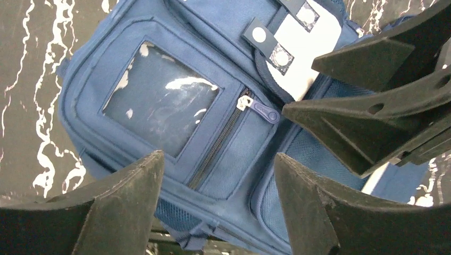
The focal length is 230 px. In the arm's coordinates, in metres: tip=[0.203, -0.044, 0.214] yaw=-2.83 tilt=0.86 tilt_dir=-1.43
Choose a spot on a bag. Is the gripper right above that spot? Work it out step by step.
Bag: at (176, 87)
Going straight down, the gripper lands at: (205, 146)
Error right in the picture: about -0.027 m
Error up in the picture: about 0.054 m
Picture right, in the arm's axes = (cos(yaw), sin(yaw)) = (cos(-2.83), sin(-2.83)) = (-0.952, -0.307)
Picture up, in the arm's axes = (-sin(yaw), cos(yaw)) = (0.307, -0.952)
Move = error right * picture right + error up * picture up = -0.027 * (-0.952, -0.307) + 0.054 * (0.307, -0.952) = (0.042, -0.043) m
Target = tip + move = (0.203, -0.044) + (0.042, -0.043) = (0.245, -0.087) m
Length of the move = sqrt(0.042^2 + (-0.043)^2) = 0.060 m
Lined up (within 0.02 m)? 0.060 >= 0.02, so no
